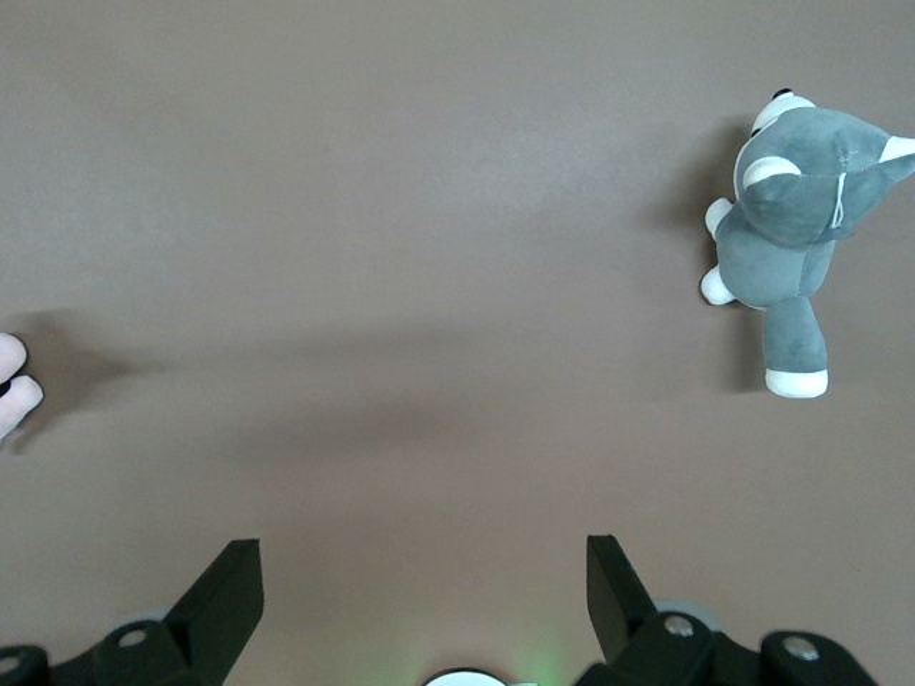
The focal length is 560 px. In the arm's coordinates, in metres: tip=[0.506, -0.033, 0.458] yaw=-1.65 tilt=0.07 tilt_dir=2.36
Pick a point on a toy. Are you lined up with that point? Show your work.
Toy: pixel (815, 167)
Spot straight below the gripper: (466, 328)
Gap right in the picture ≈ 0.280 m
Gap up in the picture ≈ 0.149 m
Picture right, in the arm's axes = (cos(yaw), sin(yaw)) = (cos(-1.65), sin(-1.65)) = (-0.079, -0.997)
Picture up, in the arm's axes = (-sin(yaw), cos(yaw)) = (0.997, -0.079)
Move = gap right × picture right + gap up × picture up = 0.280 × (-0.079, -0.997) + 0.149 × (0.997, -0.079) = (0.126, -0.291) m
Target = tip + move = (0.506, -0.033) + (0.126, -0.291) = (0.632, -0.324) m
Length of the move = √(0.126² + (-0.291)²) = 0.317 m
Lined up (within 0.02 m)? 0.317 ≥ 0.02, so no
